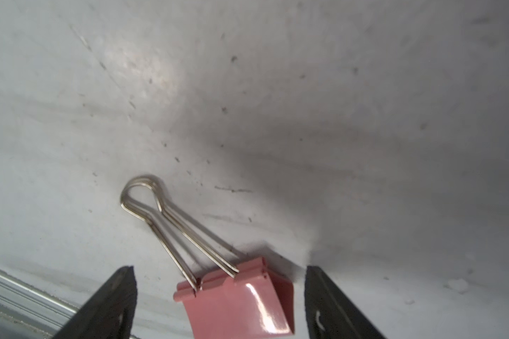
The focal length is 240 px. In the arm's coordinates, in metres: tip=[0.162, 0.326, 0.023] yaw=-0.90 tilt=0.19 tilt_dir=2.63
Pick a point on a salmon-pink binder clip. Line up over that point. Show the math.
Salmon-pink binder clip: pixel (239, 304)
Where the gripper would land: (225, 263)
Error right in the image ~ 0.007 m
Error up in the image ~ -0.018 m
Image right, in the arm's axes = (cos(yaw), sin(yaw)) = (cos(-0.90), sin(-0.90)) = (0.622, -0.783)
Image up, in the arm's axes = (-sin(yaw), cos(yaw)) = (0.783, 0.622)
Move = error right * image right + error up * image up = 0.007 * (0.622, -0.783) + (-0.018) * (0.783, 0.622) = (-0.010, -0.017) m
New position = tip + move = (0.162, 0.326) + (-0.010, -0.017) = (0.152, 0.309) m
Distance to move = sqrt((-0.010)**2 + (-0.017)**2) = 0.01972 m
Lined up before moving (within 0.02 m)? 0.01972 < 0.02, so yes
